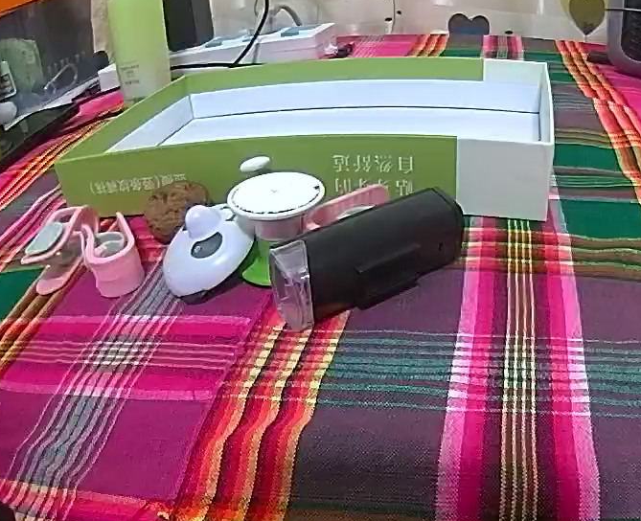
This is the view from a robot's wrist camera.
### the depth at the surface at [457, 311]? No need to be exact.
about 19 centimeters

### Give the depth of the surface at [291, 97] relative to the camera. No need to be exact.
about 39 centimeters

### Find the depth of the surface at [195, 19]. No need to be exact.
about 58 centimeters

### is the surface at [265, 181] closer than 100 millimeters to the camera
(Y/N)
N

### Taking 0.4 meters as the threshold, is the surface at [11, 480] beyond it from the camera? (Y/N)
N

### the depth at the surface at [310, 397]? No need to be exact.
about 16 centimeters

